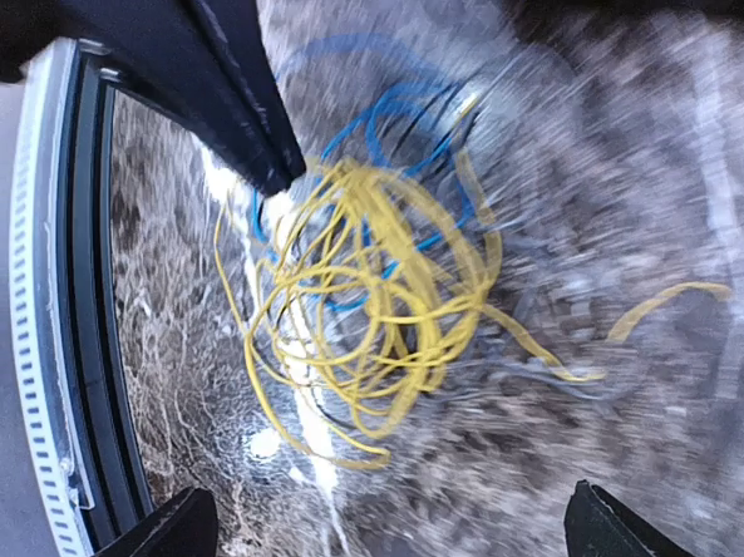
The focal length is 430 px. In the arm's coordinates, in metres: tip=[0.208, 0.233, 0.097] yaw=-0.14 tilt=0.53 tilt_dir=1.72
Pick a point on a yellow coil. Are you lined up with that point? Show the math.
Yellow coil: pixel (380, 376)
Spot straight below the gripper: (426, 430)
Error right in the picture ≈ -0.019 m
Error up in the picture ≈ 0.024 m
Picture right, in the arm's axes = (cos(yaw), sin(yaw)) = (cos(-0.14), sin(-0.14)) = (0.990, -0.140)
Picture up, in the arm's axes = (-sin(yaw), cos(yaw)) = (0.140, 0.990)
Move = error right × picture right + error up × picture up = -0.019 × (0.990, -0.140) + 0.024 × (0.140, 0.990) = (-0.015, 0.026) m
Target = tip + move = (0.208, 0.233) + (-0.015, 0.026) = (0.193, 0.259) m
Length of the move = √((-0.015)² + 0.026²) = 0.030 m
Lined up (within 0.02 m)? 0.030 ≥ 0.02, so no
